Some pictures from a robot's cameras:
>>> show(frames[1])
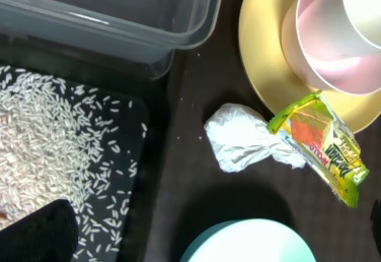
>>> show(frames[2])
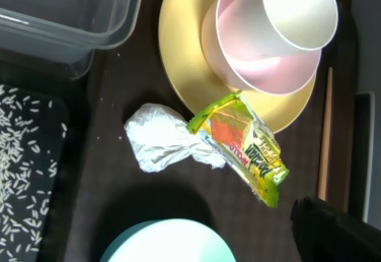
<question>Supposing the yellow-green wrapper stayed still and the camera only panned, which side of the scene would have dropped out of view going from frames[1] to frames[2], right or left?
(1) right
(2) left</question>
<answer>(2) left</answer>
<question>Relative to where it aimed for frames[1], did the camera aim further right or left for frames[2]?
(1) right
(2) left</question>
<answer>(1) right</answer>
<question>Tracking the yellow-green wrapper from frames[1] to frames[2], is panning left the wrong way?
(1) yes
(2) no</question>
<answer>(2) no</answer>
